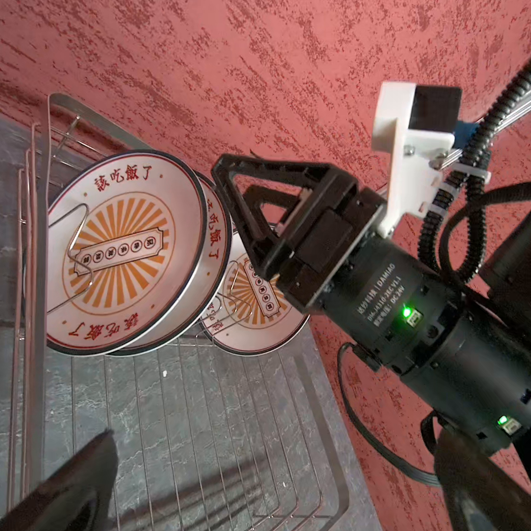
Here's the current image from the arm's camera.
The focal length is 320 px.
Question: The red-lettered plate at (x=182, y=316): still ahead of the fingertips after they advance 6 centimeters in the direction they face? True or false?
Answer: True

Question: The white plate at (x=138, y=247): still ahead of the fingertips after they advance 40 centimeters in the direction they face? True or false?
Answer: False

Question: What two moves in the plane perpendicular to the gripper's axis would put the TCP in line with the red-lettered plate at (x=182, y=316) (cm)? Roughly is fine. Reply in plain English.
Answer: To line the gripper up with the red-lettered plate at (x=182, y=316) in its own frame, it should move 8 centimeters to the left and 7 centimeters down.

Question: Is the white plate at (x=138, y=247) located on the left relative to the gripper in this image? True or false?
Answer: True

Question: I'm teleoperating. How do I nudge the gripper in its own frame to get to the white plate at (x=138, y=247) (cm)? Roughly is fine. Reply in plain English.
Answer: In the end effector's own frame, reaching the white plate at (x=138, y=247) takes a move of 12 centimeters to the left, 3 centimeters down and 19 centimeters forward.

